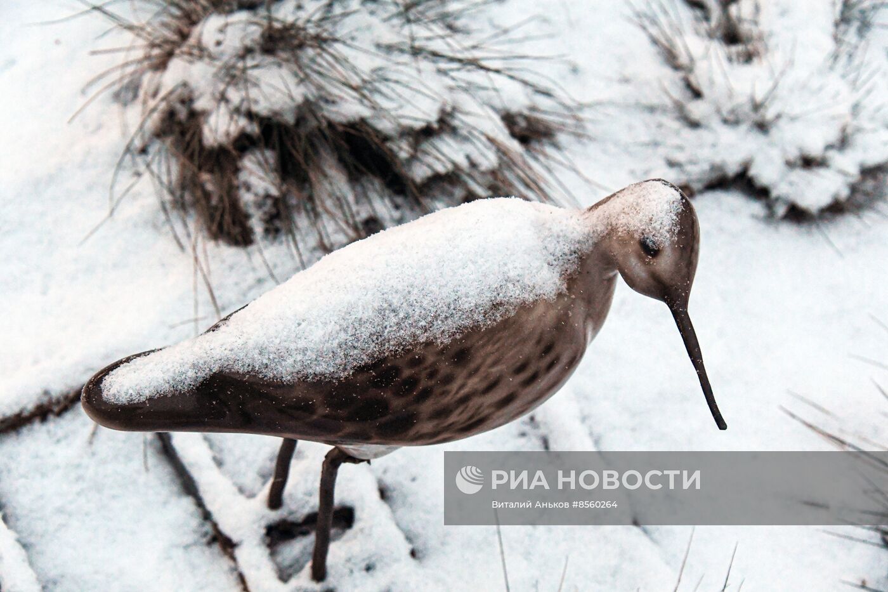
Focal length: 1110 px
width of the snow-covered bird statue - 0.093 m
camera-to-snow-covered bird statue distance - 0.471 m
